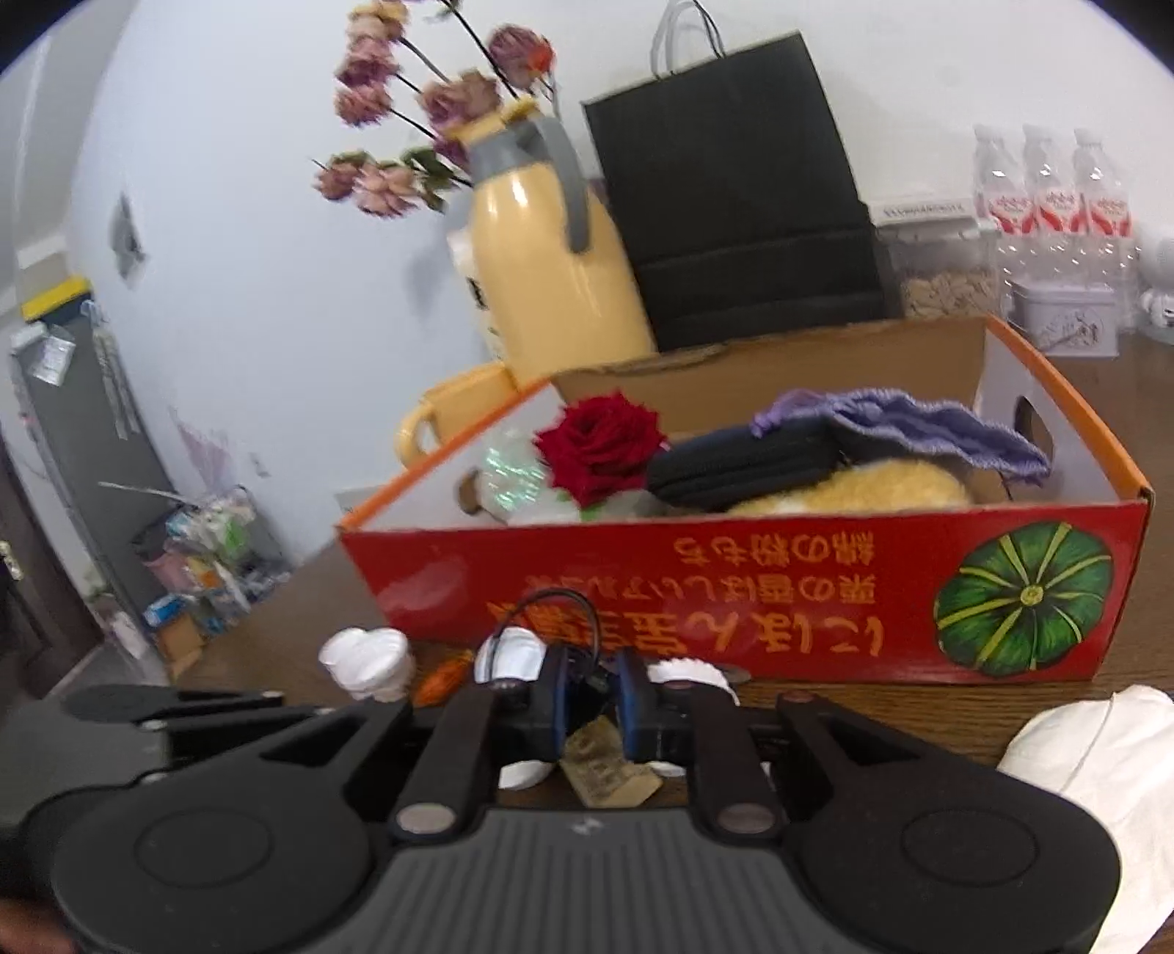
The distance from the camera to the red cardboard box comes out to 4.7 inches.
The red rose is roughly 2.0 inches across.
distance from the red cardboard box at (1012, 588) to the dark pouch at (723, 468) is roughly 4.1 inches
